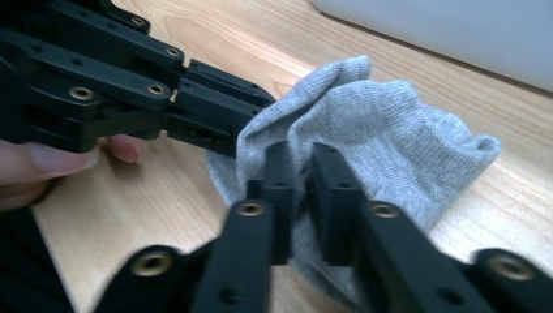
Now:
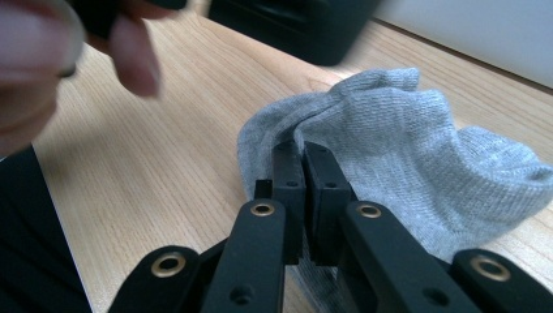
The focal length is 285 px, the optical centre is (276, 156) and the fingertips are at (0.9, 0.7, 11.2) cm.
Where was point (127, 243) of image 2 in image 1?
[109, 254]
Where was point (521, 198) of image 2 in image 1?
[481, 166]
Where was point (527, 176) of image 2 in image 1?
[478, 147]
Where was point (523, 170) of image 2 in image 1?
[476, 141]
